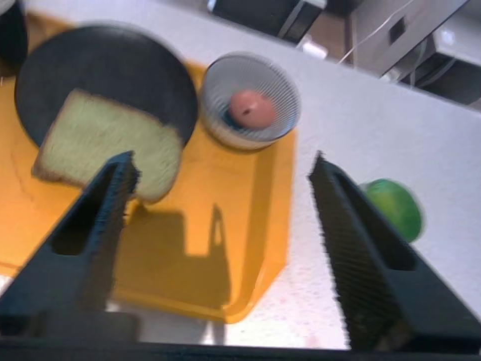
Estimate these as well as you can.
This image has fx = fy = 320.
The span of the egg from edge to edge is 55 millimetres.
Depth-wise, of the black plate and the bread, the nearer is the bread.
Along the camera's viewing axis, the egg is 374 millimetres out.
